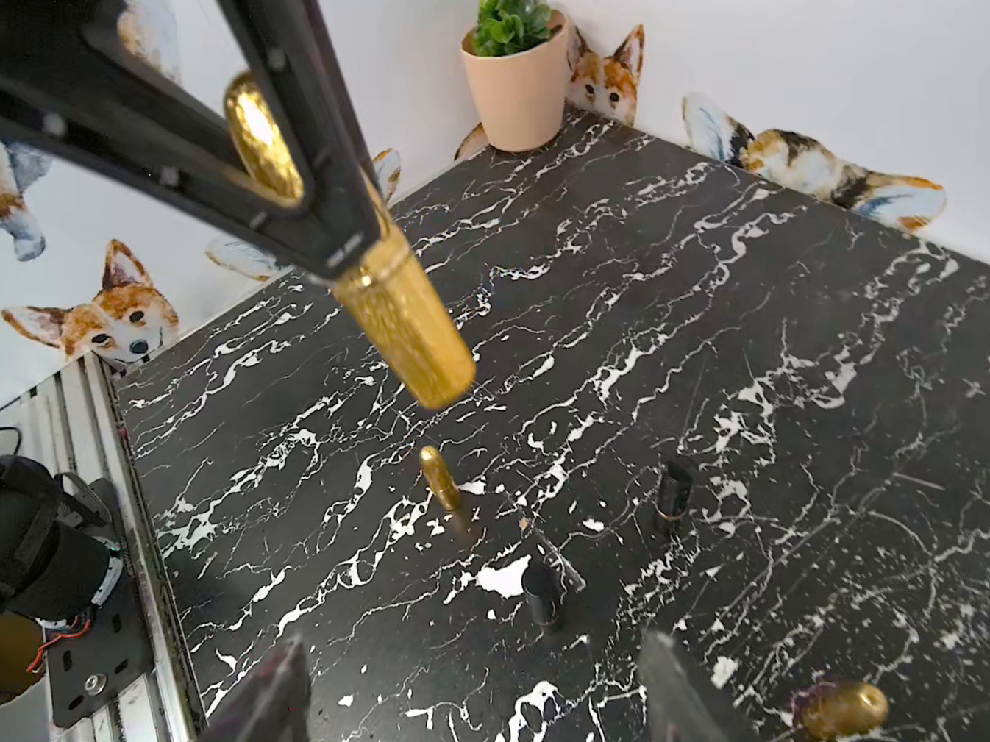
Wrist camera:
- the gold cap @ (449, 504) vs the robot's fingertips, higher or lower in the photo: higher
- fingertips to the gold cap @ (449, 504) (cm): 29
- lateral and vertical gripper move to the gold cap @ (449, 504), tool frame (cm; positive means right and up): (-3, -16)
